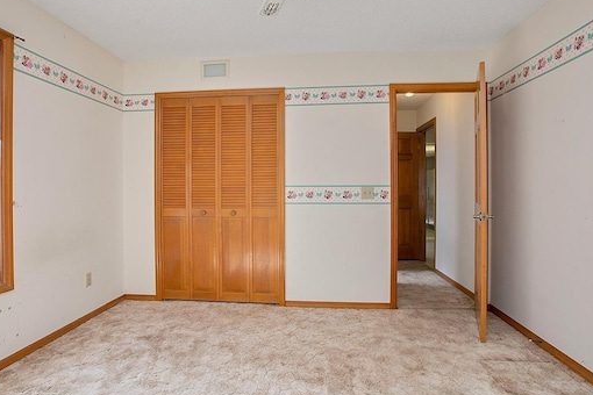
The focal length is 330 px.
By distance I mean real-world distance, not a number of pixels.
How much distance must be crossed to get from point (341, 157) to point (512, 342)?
1.96 meters

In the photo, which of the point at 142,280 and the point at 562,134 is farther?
the point at 142,280

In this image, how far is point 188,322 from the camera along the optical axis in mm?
2775

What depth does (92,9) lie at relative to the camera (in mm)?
2315

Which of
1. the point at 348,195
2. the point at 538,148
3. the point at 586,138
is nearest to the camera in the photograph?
the point at 586,138

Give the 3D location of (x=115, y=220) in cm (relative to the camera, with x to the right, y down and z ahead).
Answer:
(-178, 22, 320)

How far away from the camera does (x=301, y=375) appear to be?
6.54 ft

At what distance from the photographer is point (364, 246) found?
3.16m

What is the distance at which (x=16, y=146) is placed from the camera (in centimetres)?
212

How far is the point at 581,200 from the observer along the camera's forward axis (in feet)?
6.71

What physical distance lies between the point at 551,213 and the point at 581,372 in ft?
3.18

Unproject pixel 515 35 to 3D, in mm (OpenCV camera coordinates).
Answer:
(1764, -1310, 2704)

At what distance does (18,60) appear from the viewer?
2131mm

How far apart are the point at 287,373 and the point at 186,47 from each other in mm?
2781

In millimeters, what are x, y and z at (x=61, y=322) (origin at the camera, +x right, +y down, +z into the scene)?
(-1806, 956, 2498)

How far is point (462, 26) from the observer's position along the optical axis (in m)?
2.65

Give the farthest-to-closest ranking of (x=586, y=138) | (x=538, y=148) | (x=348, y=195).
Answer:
(x=348, y=195), (x=538, y=148), (x=586, y=138)

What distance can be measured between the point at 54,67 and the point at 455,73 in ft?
11.1

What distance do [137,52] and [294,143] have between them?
1723mm

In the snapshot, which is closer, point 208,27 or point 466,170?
point 208,27

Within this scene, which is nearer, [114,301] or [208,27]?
[208,27]

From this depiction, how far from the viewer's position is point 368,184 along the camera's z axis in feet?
10.3

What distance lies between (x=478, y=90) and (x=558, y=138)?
2.33 ft
